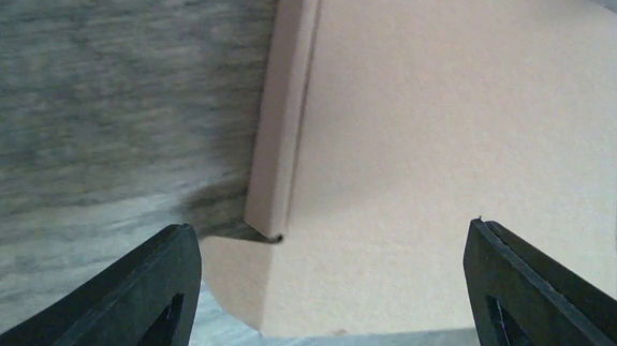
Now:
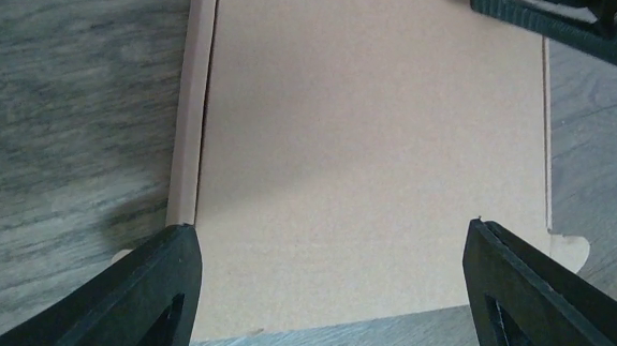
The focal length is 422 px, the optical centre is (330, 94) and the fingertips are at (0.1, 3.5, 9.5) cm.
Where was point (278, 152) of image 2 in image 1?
[370, 147]
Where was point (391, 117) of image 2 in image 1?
[480, 121]
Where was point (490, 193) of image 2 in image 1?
[566, 207]
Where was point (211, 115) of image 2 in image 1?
[309, 106]
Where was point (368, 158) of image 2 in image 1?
[456, 162]
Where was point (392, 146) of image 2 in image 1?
[478, 151]
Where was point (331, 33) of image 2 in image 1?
[426, 28]
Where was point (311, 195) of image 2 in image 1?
[400, 196]
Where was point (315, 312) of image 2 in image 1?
[395, 316]
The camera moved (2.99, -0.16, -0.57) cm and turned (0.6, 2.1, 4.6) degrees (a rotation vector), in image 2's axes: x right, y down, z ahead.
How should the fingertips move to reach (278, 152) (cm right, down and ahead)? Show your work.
Same point in image 1: (370, 147)
Lens distortion: small
Corrected for the turn = (370, 147) rotated by (-0.6, -2.1, -4.6) degrees = (359, 149)
Disparity in x = 359 - 278 = 81 px
Pixels from centre = 359 - 330 = 29 px
Depth = (focal length * move right - pixels from centre * move ahead) / disparity = (422 * 2.99 - 29 * (-0.57)) / 81 = (1261.78 - (-16.53)) / 81 = 1278.31 / 81 = 15.8 cm
Right of the camera = (x - centre x) * depth / focal length = (278 - 330) * 15.8 / 422 = -1.9 cm
Down from the camera = (y - centre y) * depth / focal length = (152 - 94) * 15.8 / 422 = 2.2 cm
From the fingertips = (right, down, depth) - fingertips = (-1.9, 2.2, 15.8) - (0.1, 3.5, 9.5) = (-2.0, -1.3, 6.3) cm
Between the fingers? no
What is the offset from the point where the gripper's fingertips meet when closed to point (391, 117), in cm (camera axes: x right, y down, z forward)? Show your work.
Same point in image 1: (480, 121)
Lens distortion: small
Corrected for the turn = (480, 121) rotated by (-0.6, -2.1, -4.6) degrees = (465, 114)
Disparity in x = 465 - 391 = 74 px
Pixels from centre = 465 - 330 = 135 px
Depth = (focal length * move right - pixels from centre * move ahead) / disparity = (422 * 2.99 - 135 * (-0.57)) / 74 = (1261.78 - (-76.95)) / 74 = 1338.73 / 74 = 18.1 cm
Right of the camera = (x - centre x) * depth / focal length = (391 - 330) * 18.1 / 422 = 2.6 cm
Down from the camera = (y - centre y) * depth / focal length = (117 - 94) * 18.1 / 422 = 1.0 cm
From the fingertips = (right, down, depth) - fingertips = (2.6, 1.0, 18.1) - (0.1, 3.5, 9.5) = (2.5, -2.5, 8.6) cm
Between the fingers? no
